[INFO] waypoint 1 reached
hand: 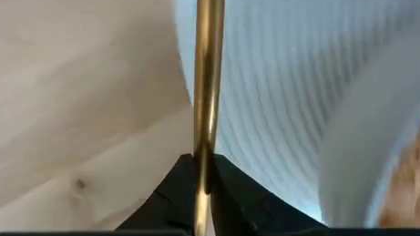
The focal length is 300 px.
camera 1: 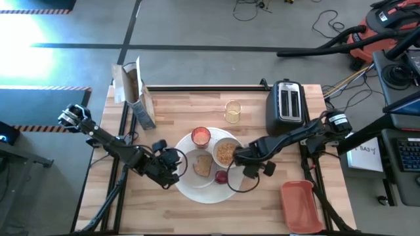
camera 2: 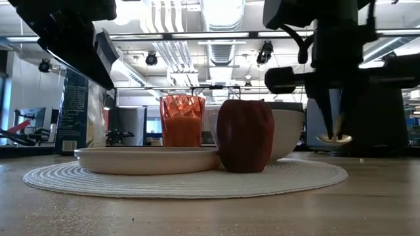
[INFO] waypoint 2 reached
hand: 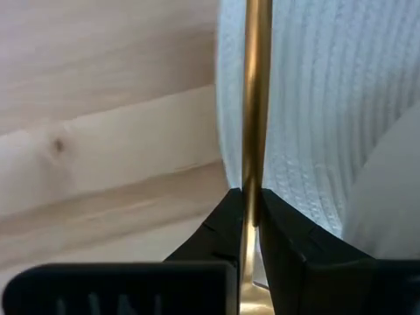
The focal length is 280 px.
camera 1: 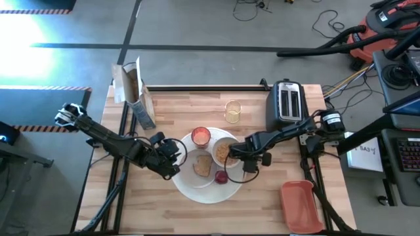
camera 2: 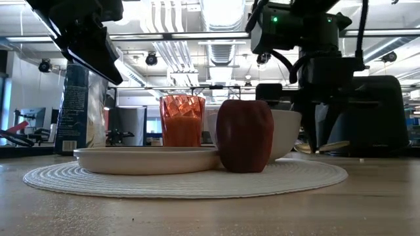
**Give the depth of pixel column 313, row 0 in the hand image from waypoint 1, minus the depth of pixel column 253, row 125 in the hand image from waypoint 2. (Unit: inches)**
0.9 inches

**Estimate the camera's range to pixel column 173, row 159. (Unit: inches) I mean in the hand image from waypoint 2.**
About 5.0 inches

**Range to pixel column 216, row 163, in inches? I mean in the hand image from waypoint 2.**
About 5.1 inches

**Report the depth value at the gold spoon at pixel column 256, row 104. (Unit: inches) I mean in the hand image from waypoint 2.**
About 4.4 inches

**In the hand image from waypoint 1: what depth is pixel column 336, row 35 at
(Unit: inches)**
About 5.6 inches

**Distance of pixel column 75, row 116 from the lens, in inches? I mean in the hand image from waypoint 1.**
About 5.4 inches

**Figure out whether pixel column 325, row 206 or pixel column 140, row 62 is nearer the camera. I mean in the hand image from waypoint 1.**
Pixel column 140, row 62

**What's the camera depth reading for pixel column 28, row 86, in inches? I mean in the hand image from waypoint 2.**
About 4.6 inches

